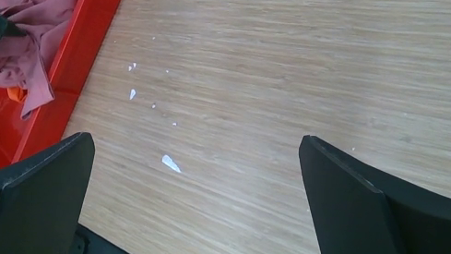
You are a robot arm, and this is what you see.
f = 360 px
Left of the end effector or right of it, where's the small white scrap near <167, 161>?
left
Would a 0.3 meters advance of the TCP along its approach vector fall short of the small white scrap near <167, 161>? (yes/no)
No
